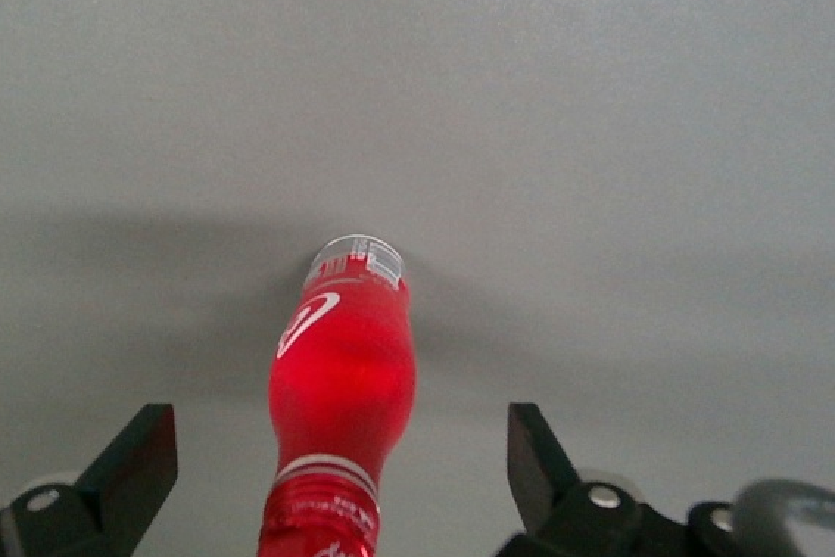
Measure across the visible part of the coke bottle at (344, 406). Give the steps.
Actual span ≈ 4.1 cm
Edge pixels: (269, 401), (411, 411)
Span in the image = √((411 − 269)² + (411 − 401)²) = 142 px
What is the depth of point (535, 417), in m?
0.123
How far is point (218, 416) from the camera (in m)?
0.319
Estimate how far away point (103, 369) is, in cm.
31.3
